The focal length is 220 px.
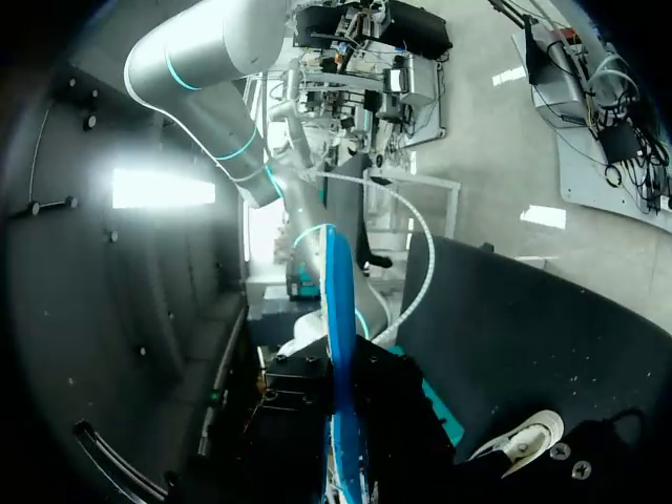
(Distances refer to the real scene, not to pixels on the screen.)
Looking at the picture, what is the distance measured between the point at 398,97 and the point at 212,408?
4.539 m

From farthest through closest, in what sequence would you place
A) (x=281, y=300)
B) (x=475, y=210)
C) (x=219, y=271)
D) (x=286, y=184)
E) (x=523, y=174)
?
(x=219, y=271), (x=281, y=300), (x=475, y=210), (x=523, y=174), (x=286, y=184)

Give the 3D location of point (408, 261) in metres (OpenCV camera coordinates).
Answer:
(0.202, 0.012, 0.653)

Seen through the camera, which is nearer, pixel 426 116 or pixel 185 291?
pixel 426 116

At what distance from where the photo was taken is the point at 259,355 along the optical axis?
418.7 centimetres

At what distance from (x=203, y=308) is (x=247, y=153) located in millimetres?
4292

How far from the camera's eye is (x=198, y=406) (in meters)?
2.093

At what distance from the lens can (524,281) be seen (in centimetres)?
26.4

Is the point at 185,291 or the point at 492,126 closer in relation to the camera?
the point at 492,126

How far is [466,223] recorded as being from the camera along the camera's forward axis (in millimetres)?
1265

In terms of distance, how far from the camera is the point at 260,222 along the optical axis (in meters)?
4.287

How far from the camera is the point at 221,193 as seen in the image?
3.944m

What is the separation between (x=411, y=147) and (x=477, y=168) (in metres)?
0.908

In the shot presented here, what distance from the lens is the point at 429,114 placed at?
137.1cm

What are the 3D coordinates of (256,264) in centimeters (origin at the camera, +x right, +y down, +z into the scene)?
(-188.1, 13.2, 462.5)

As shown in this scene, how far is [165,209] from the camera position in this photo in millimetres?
2294

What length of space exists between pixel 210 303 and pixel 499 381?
195.34 inches

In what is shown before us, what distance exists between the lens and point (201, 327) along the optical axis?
3.478 meters

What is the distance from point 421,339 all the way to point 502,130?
3.844ft

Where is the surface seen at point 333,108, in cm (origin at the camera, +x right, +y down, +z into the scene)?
(-14.3, -234.8, 291.9)

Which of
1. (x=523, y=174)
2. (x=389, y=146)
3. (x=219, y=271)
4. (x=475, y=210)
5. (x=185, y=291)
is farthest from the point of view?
(x=219, y=271)

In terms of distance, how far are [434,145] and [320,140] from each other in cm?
347.3

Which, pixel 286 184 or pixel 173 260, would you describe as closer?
pixel 286 184
